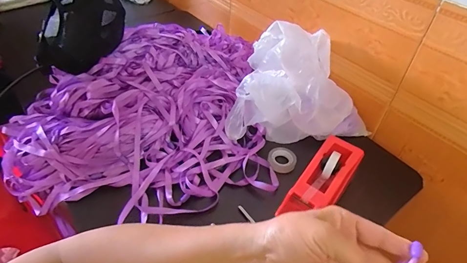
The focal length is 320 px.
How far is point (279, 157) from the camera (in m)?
0.537
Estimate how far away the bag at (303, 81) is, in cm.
50.7
